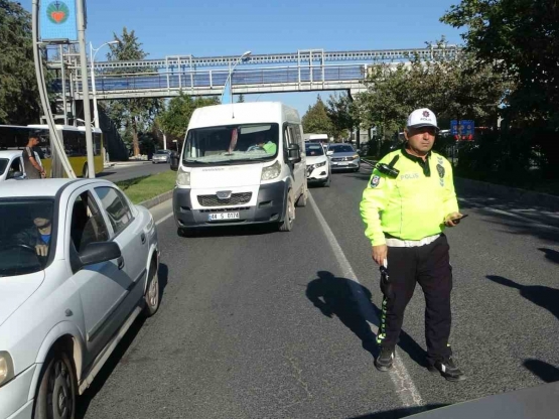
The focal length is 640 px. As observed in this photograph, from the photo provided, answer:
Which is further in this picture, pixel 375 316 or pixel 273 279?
pixel 273 279

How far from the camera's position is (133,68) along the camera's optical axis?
234 ft

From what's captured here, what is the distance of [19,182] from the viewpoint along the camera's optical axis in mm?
5155

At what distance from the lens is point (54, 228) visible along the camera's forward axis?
429cm

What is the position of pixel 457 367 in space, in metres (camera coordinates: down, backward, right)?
(1.13, -4.58, 1.27)

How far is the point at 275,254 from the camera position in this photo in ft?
31.4

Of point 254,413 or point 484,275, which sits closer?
point 254,413

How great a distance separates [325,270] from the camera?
8197 mm

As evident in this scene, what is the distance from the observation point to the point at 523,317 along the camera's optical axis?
5.79 meters

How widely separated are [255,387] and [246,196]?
676 centimetres

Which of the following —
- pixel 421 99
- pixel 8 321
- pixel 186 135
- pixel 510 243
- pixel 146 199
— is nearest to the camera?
pixel 8 321

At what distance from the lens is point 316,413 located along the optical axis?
392cm

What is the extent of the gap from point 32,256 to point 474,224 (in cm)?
984

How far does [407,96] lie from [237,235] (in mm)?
25906

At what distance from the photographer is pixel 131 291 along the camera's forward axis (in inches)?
204

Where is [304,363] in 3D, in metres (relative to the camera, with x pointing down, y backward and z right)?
(1.16, -4.82, 0.19)

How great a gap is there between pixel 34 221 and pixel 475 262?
233 inches

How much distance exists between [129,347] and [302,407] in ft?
6.29

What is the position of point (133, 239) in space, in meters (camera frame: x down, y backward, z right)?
(0.26, -5.53, -1.26)

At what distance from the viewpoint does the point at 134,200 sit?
1707 centimetres

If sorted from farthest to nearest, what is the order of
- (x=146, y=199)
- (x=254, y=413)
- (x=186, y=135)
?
(x=146, y=199) > (x=186, y=135) > (x=254, y=413)

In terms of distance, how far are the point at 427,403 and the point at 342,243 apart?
6396mm
